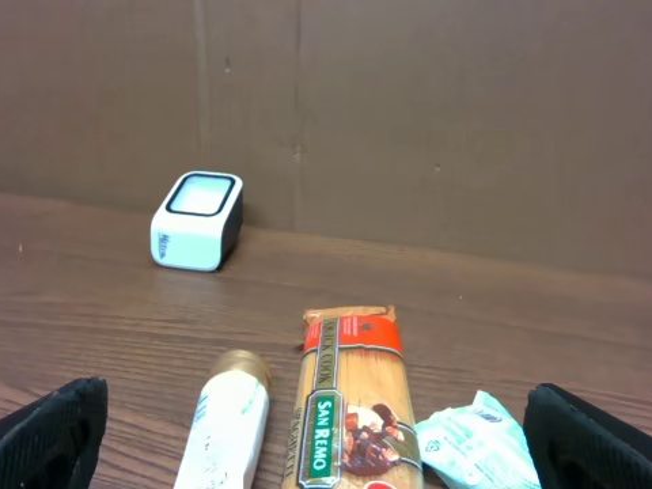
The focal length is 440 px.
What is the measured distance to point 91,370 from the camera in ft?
1.201

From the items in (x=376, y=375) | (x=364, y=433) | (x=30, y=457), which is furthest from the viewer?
(x=376, y=375)

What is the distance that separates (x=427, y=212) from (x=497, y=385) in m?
0.283

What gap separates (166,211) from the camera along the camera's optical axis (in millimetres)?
529

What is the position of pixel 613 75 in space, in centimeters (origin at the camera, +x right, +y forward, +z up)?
(32.4, 49.9, 19.1)

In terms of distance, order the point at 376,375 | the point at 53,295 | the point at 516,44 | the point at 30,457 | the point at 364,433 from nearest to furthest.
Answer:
the point at 30,457
the point at 364,433
the point at 376,375
the point at 53,295
the point at 516,44

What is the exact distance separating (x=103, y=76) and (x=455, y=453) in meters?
0.667

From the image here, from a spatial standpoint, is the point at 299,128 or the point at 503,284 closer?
the point at 503,284

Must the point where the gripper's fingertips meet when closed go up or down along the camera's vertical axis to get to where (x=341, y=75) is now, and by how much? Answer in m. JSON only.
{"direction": "up", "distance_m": 0.252}

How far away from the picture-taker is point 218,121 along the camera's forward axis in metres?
0.627

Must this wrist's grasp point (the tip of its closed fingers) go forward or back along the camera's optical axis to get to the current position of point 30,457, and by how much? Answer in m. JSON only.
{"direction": "back", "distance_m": 0.024}

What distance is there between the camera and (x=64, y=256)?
54.8 cm

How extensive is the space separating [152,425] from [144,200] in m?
0.470

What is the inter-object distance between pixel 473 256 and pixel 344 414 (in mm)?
389

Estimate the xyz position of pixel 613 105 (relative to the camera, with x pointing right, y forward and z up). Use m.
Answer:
(0.332, 0.511, 0.161)

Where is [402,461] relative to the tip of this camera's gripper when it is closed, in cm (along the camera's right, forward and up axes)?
(4.7, 16.3, -9.2)

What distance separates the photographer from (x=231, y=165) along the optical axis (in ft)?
2.122

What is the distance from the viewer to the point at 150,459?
293 millimetres

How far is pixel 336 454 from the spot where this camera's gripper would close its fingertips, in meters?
0.187

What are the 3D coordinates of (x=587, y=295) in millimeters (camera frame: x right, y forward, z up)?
(312, 529, -61)

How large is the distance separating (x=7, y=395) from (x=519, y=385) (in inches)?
16.40

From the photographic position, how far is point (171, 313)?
450 millimetres

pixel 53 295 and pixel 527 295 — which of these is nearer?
pixel 53 295

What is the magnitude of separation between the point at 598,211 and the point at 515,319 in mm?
207

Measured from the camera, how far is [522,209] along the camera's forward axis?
579mm

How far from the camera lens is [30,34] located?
643mm

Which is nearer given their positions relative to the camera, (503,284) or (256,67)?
(503,284)
